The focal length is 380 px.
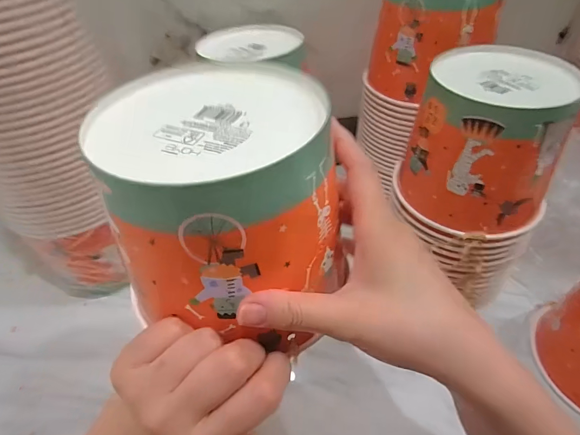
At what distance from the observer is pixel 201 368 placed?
19.1cm

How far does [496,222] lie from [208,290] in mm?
301

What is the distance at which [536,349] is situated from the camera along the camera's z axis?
430 mm

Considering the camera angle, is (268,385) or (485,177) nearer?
(268,385)

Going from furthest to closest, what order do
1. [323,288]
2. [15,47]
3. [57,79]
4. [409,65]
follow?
1. [409,65]
2. [57,79]
3. [15,47]
4. [323,288]

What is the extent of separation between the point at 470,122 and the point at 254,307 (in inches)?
9.94

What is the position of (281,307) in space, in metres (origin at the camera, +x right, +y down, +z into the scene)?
(-0.005, 0.047, 0.197)

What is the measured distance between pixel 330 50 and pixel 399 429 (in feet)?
1.65

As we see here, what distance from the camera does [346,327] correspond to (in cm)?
19.7

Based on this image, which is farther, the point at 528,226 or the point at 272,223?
the point at 528,226

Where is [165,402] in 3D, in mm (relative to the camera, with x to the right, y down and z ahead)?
(-63, 95, 193)

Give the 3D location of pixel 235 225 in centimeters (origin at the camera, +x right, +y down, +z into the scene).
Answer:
(-2.5, 0.4, 17.4)

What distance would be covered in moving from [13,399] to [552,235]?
671mm

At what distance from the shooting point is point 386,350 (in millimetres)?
197

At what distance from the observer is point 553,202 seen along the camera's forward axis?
1.535 ft

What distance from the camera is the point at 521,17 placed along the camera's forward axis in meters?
0.64

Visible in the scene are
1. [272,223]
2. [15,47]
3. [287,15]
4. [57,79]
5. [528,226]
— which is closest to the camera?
[272,223]

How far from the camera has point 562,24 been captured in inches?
23.97

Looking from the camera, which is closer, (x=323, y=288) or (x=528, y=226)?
(x=323, y=288)

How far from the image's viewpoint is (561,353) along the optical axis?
15.55 inches

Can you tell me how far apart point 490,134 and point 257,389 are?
0.28 m

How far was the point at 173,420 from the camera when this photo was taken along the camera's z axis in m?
0.19

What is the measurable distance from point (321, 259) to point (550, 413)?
5.90 inches
